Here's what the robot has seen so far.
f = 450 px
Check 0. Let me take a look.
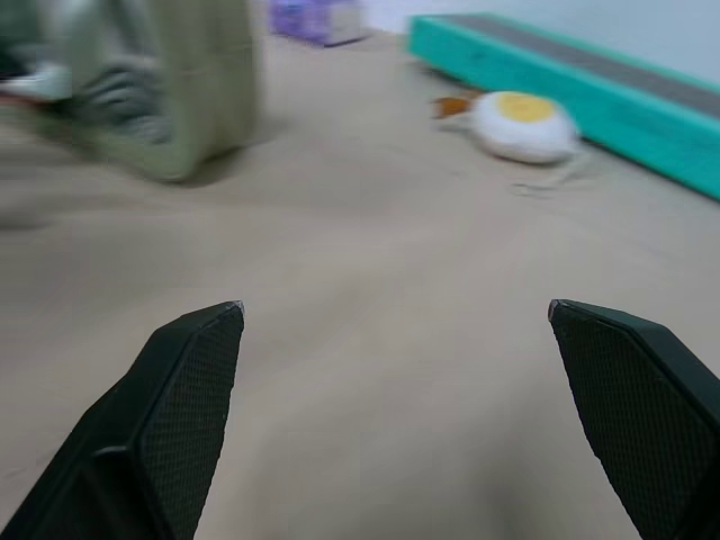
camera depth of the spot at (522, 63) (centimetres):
41.1
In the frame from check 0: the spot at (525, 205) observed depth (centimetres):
30.2
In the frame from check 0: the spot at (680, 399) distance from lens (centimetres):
6.2
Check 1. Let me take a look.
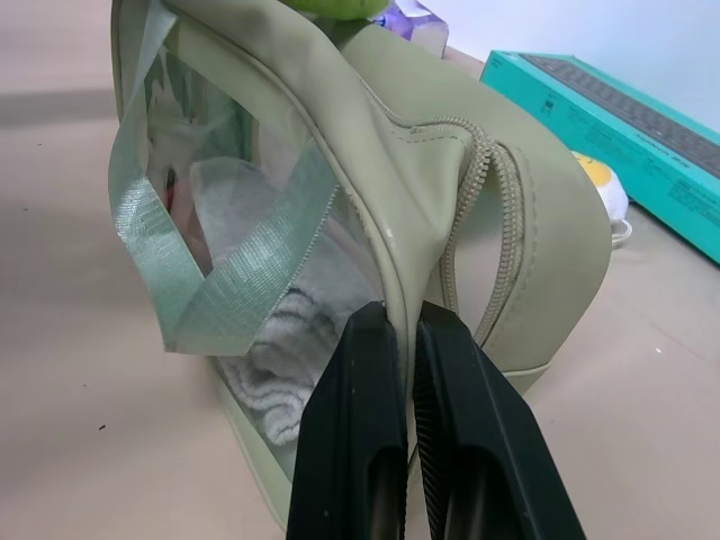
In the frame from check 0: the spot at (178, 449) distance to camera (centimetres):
6.6
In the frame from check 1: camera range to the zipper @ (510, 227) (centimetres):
9.8
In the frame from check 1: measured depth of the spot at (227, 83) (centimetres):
13.2
